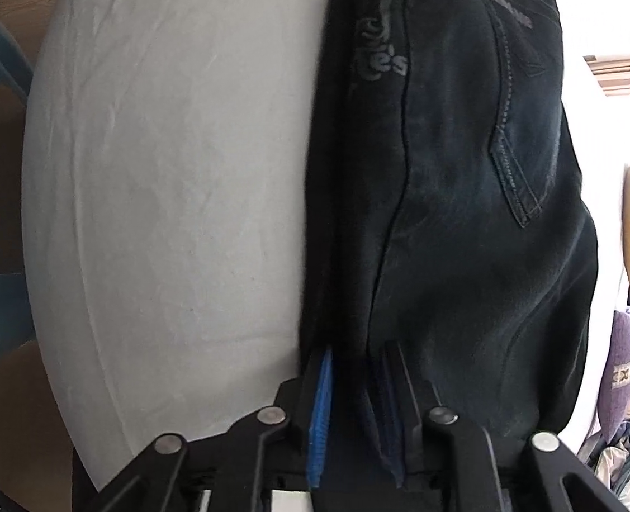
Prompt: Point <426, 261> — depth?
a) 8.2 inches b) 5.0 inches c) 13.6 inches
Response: b) 5.0 inches

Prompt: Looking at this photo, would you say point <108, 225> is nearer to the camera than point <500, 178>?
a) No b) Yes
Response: b) Yes

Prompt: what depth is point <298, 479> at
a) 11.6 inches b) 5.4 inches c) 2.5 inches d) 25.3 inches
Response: c) 2.5 inches

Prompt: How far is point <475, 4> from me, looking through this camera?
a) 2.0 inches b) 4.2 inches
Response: b) 4.2 inches

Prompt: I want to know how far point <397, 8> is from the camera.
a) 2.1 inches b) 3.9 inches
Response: b) 3.9 inches

